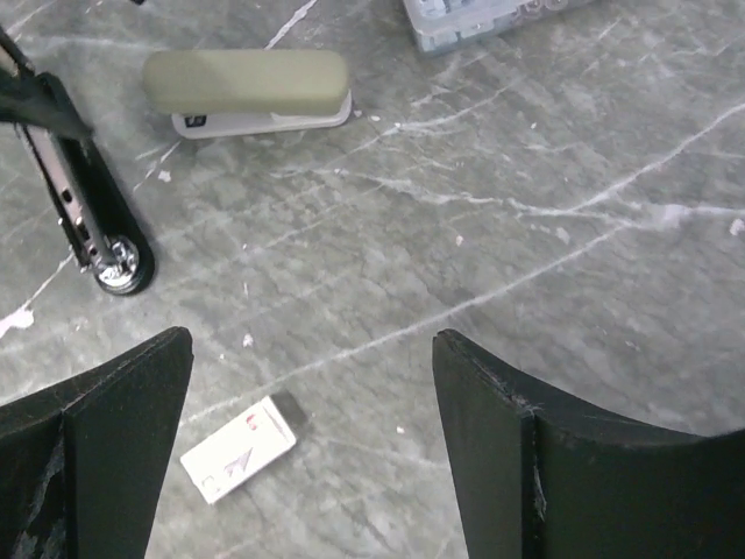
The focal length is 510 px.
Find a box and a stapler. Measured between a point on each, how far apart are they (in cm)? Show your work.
Box: at (439, 29), depth ~ 27.6 cm
Stapler: at (227, 92), depth ~ 25.4 cm
Gap across the image ~ 12.0 cm
Depth gap = 27.6 - 25.4 = 2.2 cm
Straight-line distance = sqrt(gap across the image**2 + depth gap**2) = sqrt(12.0**2 + 2.2**2) = 12.2 cm
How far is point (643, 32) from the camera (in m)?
0.273
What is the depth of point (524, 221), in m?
0.274
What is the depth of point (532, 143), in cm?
27.7
